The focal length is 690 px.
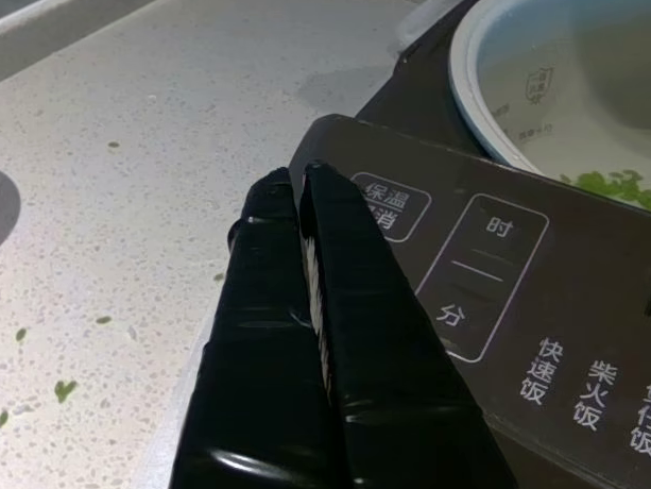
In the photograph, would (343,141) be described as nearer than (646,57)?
Yes

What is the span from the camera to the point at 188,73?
567 mm

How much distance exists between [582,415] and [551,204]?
0.188ft

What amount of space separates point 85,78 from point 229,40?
13.5 centimetres

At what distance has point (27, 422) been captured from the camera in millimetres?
335

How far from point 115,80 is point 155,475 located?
1.165 ft

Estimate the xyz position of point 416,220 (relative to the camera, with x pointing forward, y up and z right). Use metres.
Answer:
(0.176, 0.006, 0.022)

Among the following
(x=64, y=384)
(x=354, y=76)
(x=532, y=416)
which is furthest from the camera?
(x=354, y=76)

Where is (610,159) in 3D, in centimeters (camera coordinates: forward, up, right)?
(39.4, 4.7, 15.6)

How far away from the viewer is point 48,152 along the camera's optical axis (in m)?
0.48

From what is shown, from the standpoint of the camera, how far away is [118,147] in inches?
19.38

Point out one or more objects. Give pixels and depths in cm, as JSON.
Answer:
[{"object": "counter", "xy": [121, 184], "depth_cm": 46.4}]

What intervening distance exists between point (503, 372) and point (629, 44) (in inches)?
11.04

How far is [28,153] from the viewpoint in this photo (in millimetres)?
480

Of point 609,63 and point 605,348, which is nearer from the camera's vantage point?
point 605,348

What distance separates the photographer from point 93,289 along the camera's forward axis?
397 millimetres

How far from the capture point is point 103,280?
40.3 cm

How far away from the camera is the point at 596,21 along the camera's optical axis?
0.35 meters
